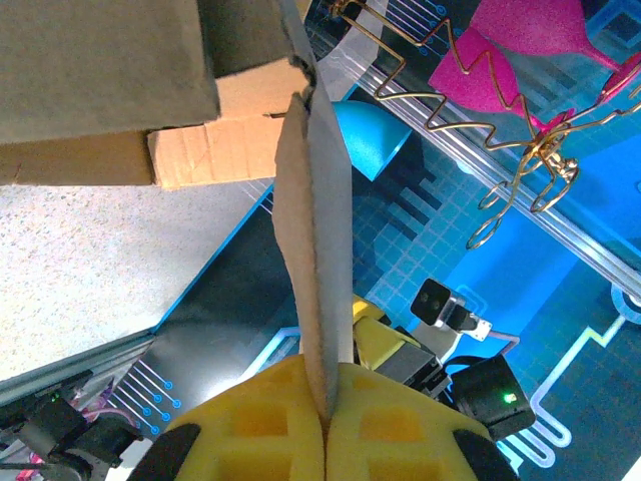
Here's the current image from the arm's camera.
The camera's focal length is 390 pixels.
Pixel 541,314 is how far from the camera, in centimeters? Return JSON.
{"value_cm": 82.9}
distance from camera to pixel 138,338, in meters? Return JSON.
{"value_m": 0.780}
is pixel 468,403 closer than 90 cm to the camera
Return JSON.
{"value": true}
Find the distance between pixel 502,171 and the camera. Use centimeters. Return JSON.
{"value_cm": 80.9}
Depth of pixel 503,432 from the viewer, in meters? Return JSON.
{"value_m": 0.384}
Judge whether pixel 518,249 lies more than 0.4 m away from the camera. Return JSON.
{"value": true}
